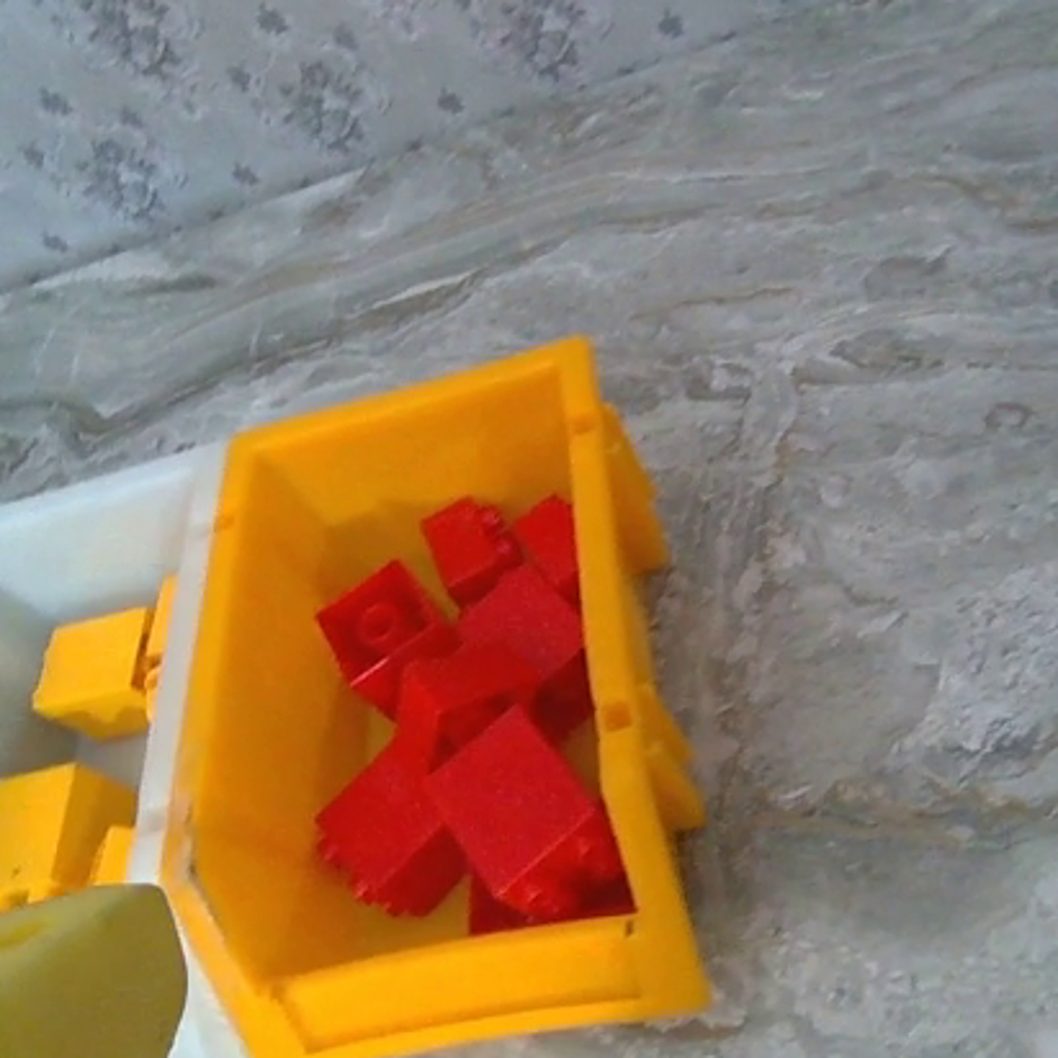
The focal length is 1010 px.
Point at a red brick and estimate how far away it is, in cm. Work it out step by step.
Pixel: (485, 752)
Edges: (465, 748), (586, 899)
Size in the image = sqrt((586 - 465)^2 + (899 - 748)^2) = 193 px
Real size ≈ 4.9 cm
Depth = focal length * real size / size in the image = 1010 * 4.9 / 193 = 25.6 cm
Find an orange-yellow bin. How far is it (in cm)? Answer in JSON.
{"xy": [459, 989], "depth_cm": 24.6}
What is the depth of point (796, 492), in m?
0.342
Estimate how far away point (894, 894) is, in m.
0.267
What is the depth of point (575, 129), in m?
0.485
